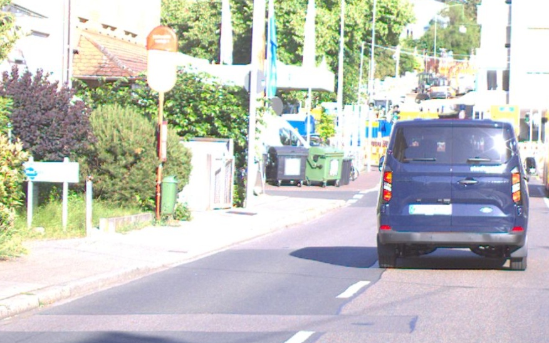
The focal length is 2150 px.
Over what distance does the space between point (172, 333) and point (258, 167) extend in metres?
33.4

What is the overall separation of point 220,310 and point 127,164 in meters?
18.7

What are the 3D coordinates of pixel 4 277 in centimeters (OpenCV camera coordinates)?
(-298, 116, 2379)

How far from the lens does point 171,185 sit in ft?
129

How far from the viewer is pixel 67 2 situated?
165ft

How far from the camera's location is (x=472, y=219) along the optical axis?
27049 mm

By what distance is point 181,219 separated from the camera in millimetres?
39754

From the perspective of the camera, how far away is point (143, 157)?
39.4 m

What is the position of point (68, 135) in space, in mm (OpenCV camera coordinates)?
(-3431, -598, 35921)

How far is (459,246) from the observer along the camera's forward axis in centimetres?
2703

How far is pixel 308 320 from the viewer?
2013 cm

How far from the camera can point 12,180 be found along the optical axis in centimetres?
2604

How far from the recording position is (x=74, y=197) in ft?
130

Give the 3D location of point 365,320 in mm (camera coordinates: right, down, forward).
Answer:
(846, 1389, 20085)
